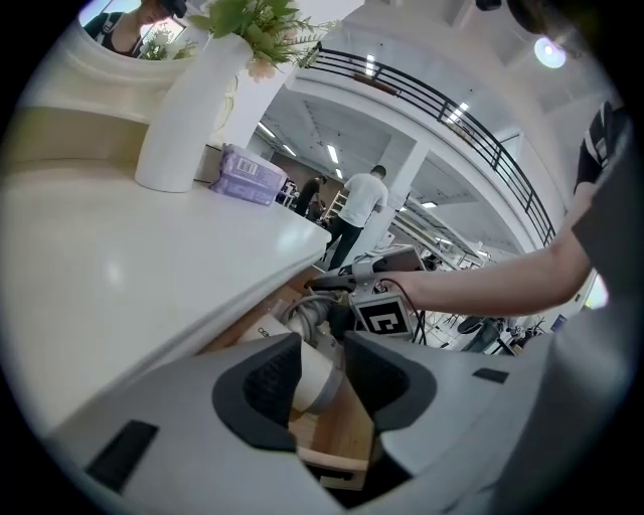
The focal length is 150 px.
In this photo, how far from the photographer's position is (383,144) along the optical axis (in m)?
2.509

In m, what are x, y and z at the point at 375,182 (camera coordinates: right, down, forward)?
(0.613, -0.795, 1.554)

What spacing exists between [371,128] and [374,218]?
1.803m

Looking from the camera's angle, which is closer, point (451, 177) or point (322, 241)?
point (322, 241)

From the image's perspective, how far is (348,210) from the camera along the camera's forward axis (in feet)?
5.676

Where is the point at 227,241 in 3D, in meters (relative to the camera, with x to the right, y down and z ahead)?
(-0.090, -0.011, 0.134)

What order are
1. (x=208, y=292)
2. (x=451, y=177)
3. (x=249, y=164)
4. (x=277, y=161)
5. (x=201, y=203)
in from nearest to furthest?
1. (x=208, y=292)
2. (x=201, y=203)
3. (x=249, y=164)
4. (x=451, y=177)
5. (x=277, y=161)

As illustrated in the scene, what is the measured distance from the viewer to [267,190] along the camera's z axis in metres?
0.323

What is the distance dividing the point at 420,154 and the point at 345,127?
176.6 centimetres

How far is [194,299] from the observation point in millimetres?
69

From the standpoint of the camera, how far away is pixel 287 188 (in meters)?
4.762

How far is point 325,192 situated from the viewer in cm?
440.6

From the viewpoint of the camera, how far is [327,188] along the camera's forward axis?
4374 mm

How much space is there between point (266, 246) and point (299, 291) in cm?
21.1

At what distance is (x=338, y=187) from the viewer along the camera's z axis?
4285 millimetres

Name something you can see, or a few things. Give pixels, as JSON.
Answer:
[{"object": "hair dryer", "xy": [313, 374]}]

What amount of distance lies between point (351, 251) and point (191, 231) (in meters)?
2.164

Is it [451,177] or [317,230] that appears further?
[451,177]
